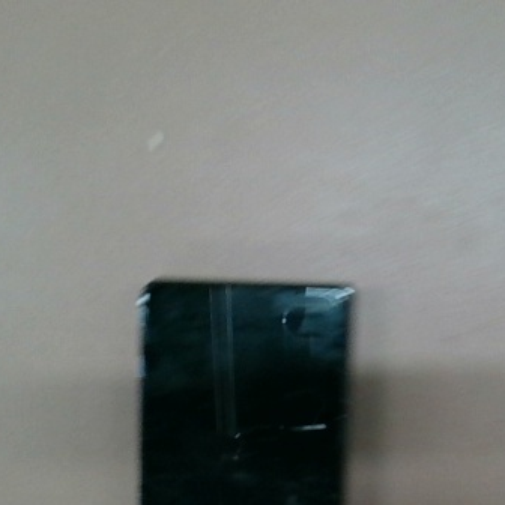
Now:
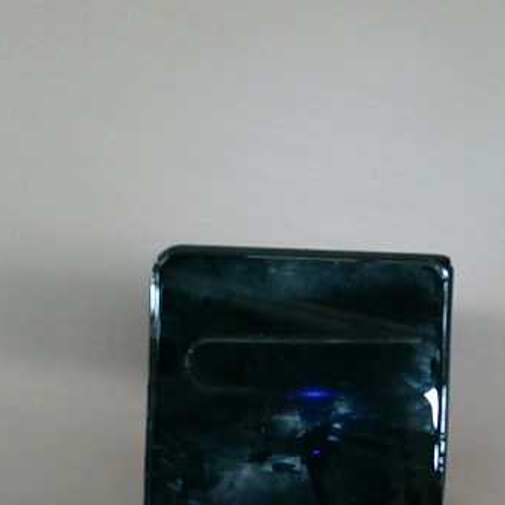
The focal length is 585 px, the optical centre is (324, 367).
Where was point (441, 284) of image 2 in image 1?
moved
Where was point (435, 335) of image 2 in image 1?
moved
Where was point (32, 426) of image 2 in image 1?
out of view
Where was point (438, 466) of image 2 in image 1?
moved
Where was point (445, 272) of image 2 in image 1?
moved
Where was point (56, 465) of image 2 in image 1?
out of view
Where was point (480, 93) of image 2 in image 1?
out of view
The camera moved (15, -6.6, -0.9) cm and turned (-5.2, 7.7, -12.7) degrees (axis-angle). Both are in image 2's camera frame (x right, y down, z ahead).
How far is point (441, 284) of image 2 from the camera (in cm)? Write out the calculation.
In image 1: it moved, so can't triangulate
Depth ≈ 12.8 cm
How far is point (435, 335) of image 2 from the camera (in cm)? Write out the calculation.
In image 1: it moved, so can't triangulate
Depth ≈ 12.9 cm
